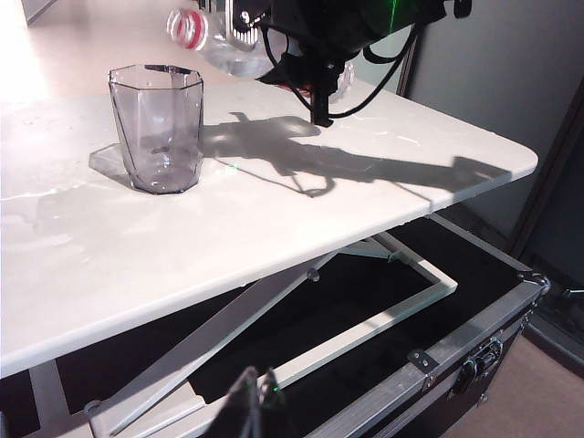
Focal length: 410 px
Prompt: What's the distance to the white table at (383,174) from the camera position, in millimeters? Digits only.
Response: 485

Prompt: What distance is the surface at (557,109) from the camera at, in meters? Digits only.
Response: 1.061

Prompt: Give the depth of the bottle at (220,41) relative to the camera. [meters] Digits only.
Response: 0.386

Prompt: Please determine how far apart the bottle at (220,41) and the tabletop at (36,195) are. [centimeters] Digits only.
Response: 22.2

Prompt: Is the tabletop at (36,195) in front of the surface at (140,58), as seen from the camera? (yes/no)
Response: Yes.

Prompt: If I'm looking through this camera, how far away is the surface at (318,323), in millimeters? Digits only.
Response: 612

